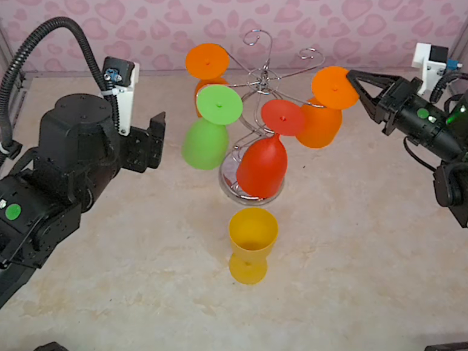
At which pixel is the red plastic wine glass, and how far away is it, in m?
(260, 170), 0.771 m
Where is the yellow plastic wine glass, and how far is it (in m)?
(253, 236), 0.850 m
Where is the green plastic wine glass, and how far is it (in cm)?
(204, 139), 79.4 cm
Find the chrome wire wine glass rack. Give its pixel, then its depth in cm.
(262, 86), 77.4 cm
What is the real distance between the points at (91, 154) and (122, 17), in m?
0.73
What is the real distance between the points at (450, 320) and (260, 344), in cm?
35.3
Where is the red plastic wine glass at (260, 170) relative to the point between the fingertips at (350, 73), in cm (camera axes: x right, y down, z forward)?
-13.5, 15.9, 5.3
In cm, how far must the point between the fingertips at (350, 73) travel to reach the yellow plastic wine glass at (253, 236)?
35.2
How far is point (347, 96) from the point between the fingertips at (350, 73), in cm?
4.1
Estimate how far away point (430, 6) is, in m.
1.11
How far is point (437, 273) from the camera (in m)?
0.89
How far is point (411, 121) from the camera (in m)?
0.65
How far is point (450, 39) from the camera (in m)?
1.19
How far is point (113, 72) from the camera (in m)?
0.52
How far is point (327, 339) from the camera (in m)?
0.81
